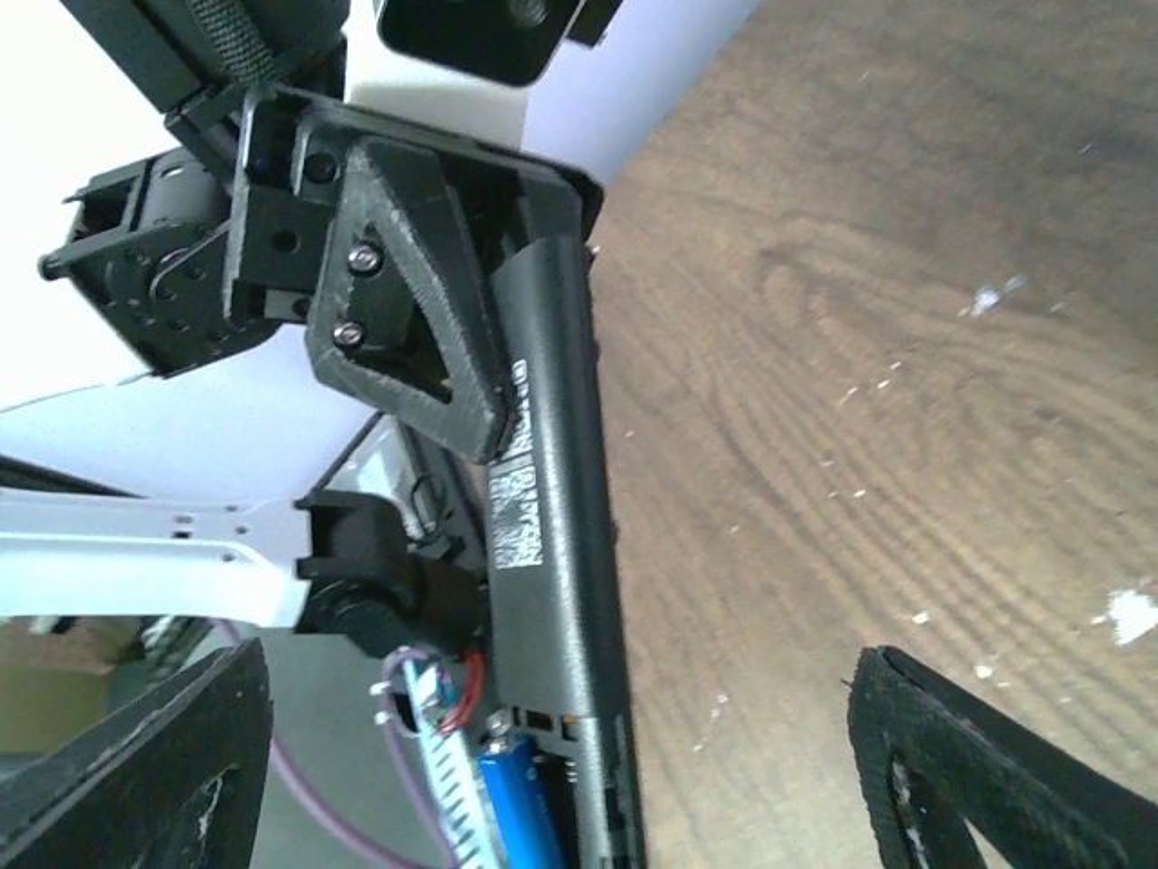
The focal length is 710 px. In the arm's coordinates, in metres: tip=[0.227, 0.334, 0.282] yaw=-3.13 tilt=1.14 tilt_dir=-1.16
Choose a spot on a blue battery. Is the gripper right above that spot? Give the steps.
Blue battery: at (512, 783)
Spot straight below the gripper: (1037, 809)
Error right in the picture: about -0.038 m
Error up in the picture: about -0.008 m (measured in the arm's xy plane; from this camera angle, the point appears above the landing spot)
Picture right, in the arm's axes = (cos(yaw), sin(yaw)) = (cos(-3.13), sin(-3.13)) = (-1.000, -0.012)
Picture up, in the arm's axes = (-sin(yaw), cos(yaw)) = (0.012, -1.000)
Move = error right * picture right + error up * picture up = -0.038 * (-1.000, -0.012) + (-0.008) * (0.012, -1.000) = (0.038, 0.008) m
New position = tip + move = (0.227, 0.334) + (0.038, 0.008) = (0.265, 0.342) m
Length of the move = sqrt(0.038^2 + 0.008^2) = 0.039 m
Lined up (within 0.02 m)? 0.039 >= 0.02, so no
